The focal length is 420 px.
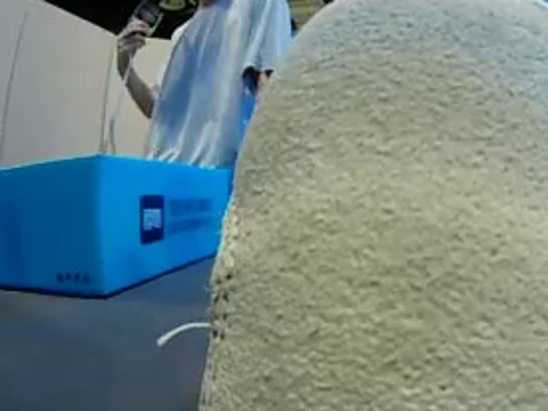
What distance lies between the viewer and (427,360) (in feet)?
0.15

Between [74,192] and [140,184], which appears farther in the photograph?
[140,184]

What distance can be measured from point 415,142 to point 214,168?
645 mm

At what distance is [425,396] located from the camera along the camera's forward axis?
44 millimetres

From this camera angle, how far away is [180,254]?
570mm

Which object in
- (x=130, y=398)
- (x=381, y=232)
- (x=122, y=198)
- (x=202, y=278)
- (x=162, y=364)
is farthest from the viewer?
(x=202, y=278)

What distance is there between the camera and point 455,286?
0.05 metres

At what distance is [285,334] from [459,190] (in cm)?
2.9

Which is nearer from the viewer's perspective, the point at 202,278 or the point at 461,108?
the point at 461,108

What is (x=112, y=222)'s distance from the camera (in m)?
0.42

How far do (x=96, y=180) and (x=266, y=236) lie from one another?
0.39 m

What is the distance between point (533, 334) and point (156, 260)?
50.1 centimetres

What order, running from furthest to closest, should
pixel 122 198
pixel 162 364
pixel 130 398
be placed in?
1. pixel 122 198
2. pixel 162 364
3. pixel 130 398

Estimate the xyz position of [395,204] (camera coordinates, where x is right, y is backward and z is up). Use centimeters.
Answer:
(1.5, -5.2, 0.0)

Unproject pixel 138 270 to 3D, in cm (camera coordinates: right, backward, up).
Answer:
(-16.0, -46.8, -6.7)

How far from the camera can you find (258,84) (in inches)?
39.71

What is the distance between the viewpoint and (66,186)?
411mm

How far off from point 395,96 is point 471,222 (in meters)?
0.02

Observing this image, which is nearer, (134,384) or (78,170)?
(134,384)

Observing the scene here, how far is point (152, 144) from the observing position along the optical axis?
1121 millimetres

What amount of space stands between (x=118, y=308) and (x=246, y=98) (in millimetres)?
747

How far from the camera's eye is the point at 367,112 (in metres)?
0.06

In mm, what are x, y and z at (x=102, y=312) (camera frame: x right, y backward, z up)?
(-163, -358, -88)
